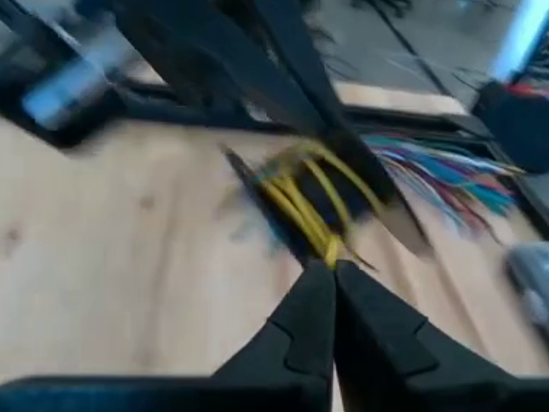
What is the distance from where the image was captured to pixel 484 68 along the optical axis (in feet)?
9.818

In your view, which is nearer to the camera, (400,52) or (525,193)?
(525,193)

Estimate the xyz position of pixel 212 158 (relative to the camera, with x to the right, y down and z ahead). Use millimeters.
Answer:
(-69, -53, 526)

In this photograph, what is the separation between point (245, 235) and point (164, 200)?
0.088 meters

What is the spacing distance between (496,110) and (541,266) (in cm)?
162.0

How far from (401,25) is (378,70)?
95.7 centimetres

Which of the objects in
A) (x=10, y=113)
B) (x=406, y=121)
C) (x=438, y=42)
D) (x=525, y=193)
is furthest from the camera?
(x=438, y=42)

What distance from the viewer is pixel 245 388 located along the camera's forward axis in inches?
1.39

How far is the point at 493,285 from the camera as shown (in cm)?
44.2

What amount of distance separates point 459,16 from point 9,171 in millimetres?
4131

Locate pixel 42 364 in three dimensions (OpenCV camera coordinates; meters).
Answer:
(-0.154, 0.105, 0.316)

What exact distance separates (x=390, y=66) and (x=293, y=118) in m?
2.849

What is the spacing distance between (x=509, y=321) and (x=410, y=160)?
230mm

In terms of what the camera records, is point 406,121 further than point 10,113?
Yes

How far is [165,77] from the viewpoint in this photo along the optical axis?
0.601 feet

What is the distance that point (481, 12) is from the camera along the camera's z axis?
400.7 centimetres

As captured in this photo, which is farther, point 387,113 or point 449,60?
point 449,60

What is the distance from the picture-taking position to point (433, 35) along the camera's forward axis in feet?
10.992

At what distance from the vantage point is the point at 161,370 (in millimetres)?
326

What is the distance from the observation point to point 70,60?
6.93 inches

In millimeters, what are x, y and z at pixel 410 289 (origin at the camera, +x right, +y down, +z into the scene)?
(123, 75, 421)

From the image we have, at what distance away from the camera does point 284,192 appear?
5.55 inches

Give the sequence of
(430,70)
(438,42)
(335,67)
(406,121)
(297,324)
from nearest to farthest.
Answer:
(297,324)
(406,121)
(335,67)
(430,70)
(438,42)
